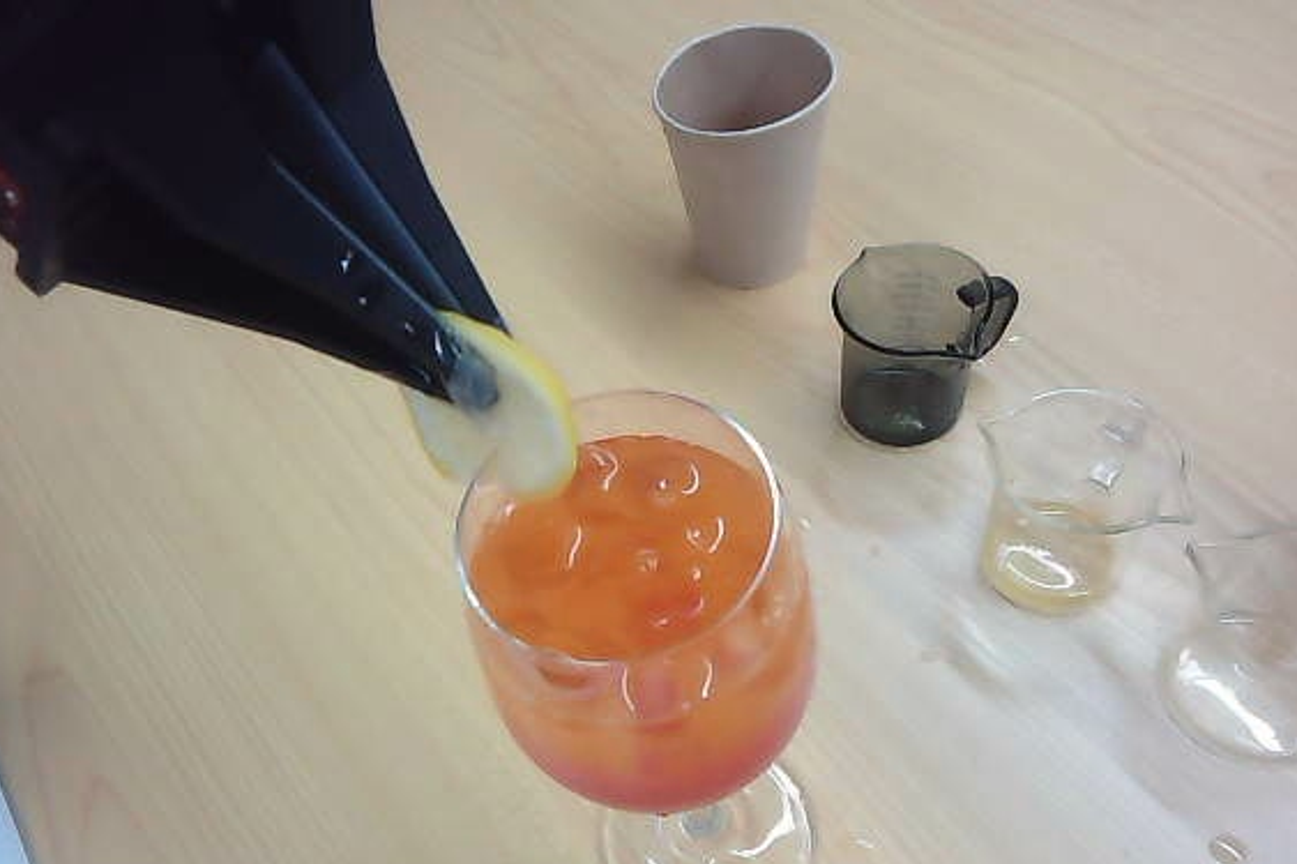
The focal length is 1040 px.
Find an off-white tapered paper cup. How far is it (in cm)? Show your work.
Pixel: (742, 93)
Edges: (668, 140), (816, 166)
Size in the image = √((816 - 668)² + (166 - 140)²) = 150 px
Actual size ≈ 6.5 cm
Depth = focal length × actual size / size in the image = 1040 × 6.5 / 150 = 45.1 cm
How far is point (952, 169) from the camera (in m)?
0.52
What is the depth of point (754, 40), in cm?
45.9
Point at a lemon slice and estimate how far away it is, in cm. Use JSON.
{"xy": [528, 432], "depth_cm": 20.0}
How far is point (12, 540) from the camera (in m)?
0.51
